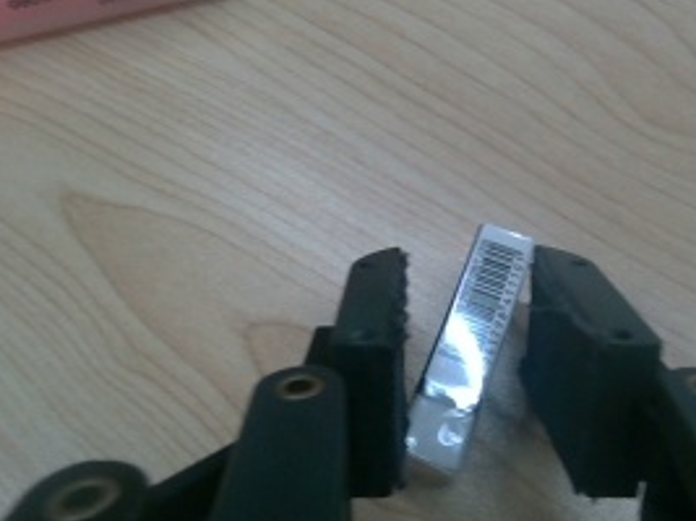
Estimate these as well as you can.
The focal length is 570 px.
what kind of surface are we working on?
It's a light surface with a wood-grain pattern.
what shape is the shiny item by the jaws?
Long, thin rectangular block
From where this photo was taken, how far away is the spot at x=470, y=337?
9.4 cm
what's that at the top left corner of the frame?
It's the edge of a pink object with some dark printing on it, mostly out of frame.
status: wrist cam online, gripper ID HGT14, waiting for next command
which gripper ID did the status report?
The status gives the gripper ID as HGT14.
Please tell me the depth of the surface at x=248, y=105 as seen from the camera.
14.5 cm
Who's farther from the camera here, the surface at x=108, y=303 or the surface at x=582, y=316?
the surface at x=108, y=303
